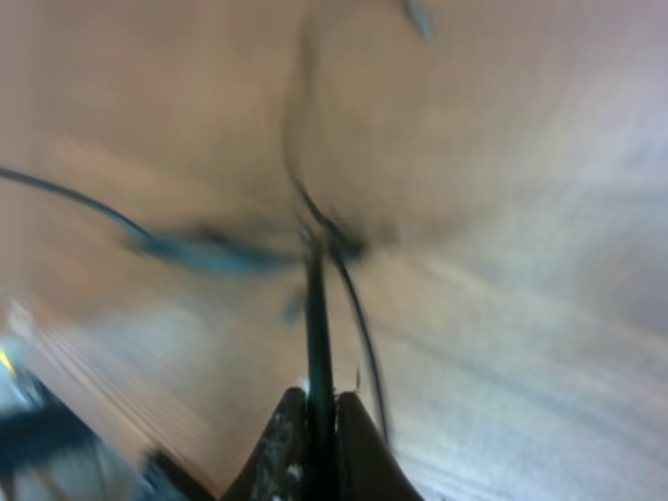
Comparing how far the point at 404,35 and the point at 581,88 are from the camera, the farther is the point at 404,35.
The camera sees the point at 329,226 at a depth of 0.46 m.
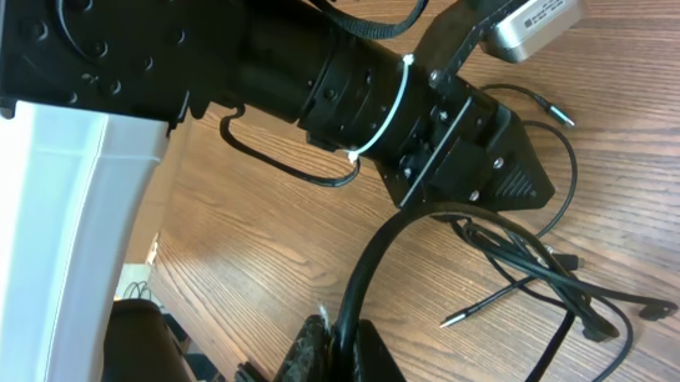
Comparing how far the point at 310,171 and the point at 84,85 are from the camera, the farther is the point at 310,171.
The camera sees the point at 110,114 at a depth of 0.15 m.
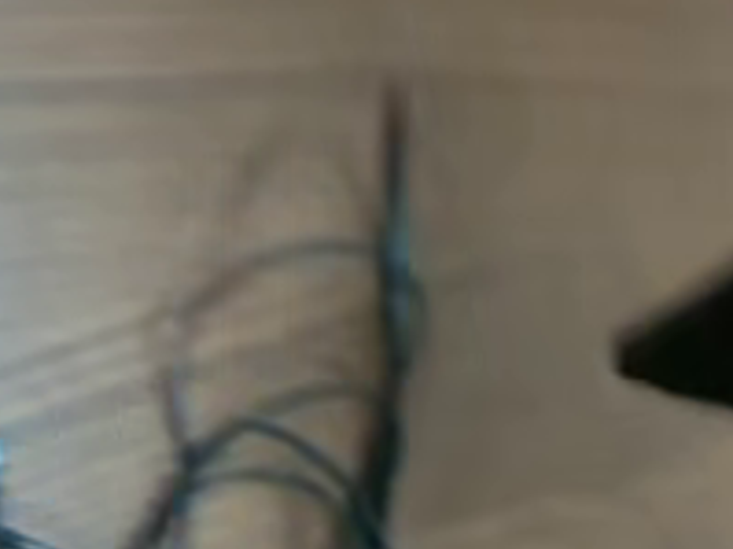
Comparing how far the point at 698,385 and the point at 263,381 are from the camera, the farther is the point at 263,381.
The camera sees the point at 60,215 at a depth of 0.45 m.
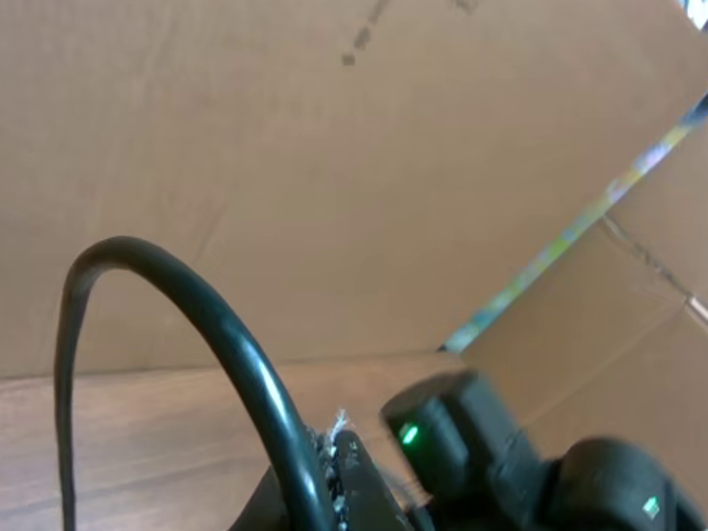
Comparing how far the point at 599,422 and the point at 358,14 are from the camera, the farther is the point at 599,422.
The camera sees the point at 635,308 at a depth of 0.95 m.
